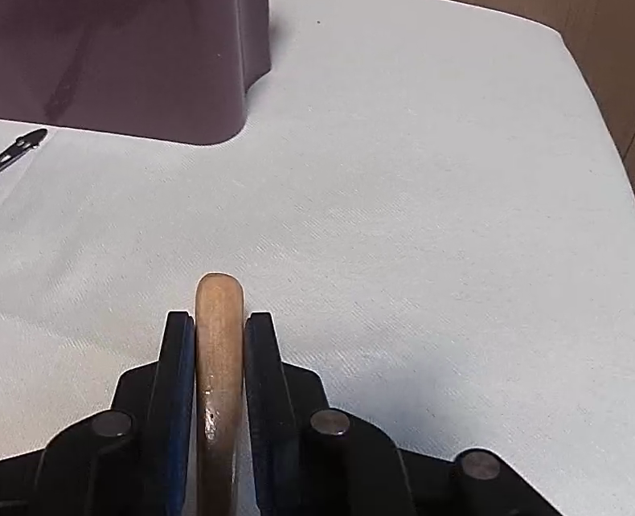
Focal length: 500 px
Distance from the surface at <58, 223> to the surface at <260, 215> in inches? -> 3.2
How long would a straight line from the surface at <591, 7> to the surface at <233, 132> be in inches? -> 11.1
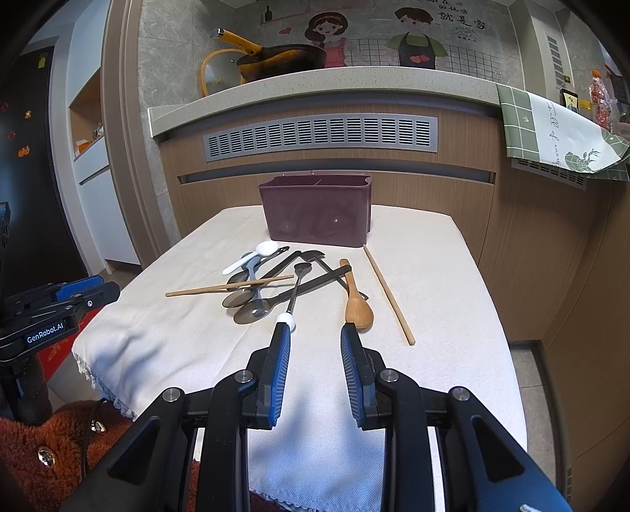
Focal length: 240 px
Distance from the surface at <270, 226> to the surface at <217, 135> in inches? -> 13.7
How long would a straight line from the surface at <509, 198> to the surface at <358, 278> be in inches? -> 17.6
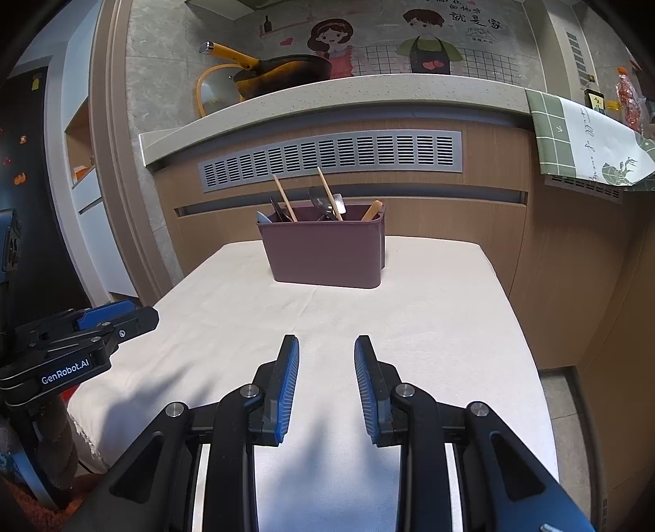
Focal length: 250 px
Distance from the surface at <415, 382> to the surface at <135, 171> in inches? -> 30.8
How long would a straight line from the surface at <490, 321> to the surface at <232, 317> be in inches? -> 13.6
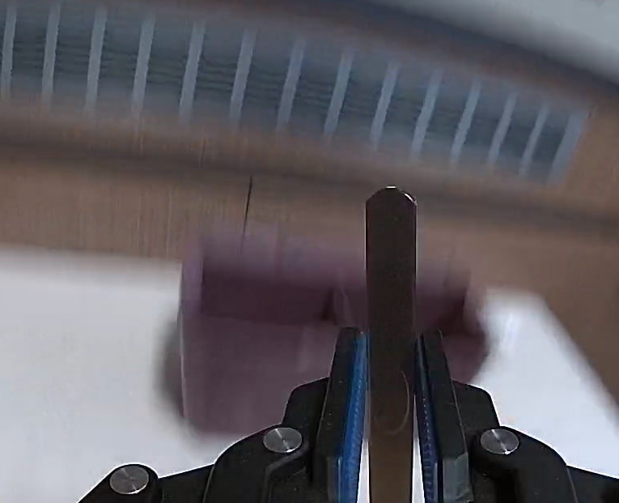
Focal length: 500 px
Distance from the surface at <478, 454> to the surface at <126, 116> in inches? -> 13.7
How long would a straight line from the surface at <197, 17> to the surface at <303, 474> be in inches? -> 12.7
